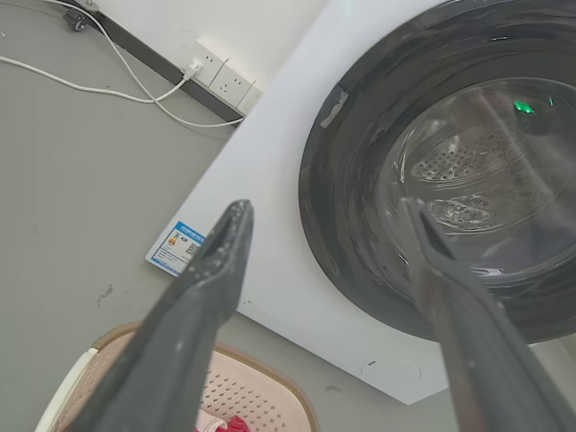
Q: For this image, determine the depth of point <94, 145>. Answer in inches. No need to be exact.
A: It's roughly 32 inches from the lens.
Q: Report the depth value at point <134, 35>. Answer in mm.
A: The camera is 1070 millimetres from point <134, 35>.
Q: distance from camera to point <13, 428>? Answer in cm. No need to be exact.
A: Depth: 47 centimetres.
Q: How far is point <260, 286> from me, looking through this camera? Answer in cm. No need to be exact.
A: Point <260, 286> sits about 64 centimetres away.
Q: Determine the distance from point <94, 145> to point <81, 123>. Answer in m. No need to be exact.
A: My estimate is 0.07 metres.
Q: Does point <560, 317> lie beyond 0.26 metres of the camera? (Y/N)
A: Y
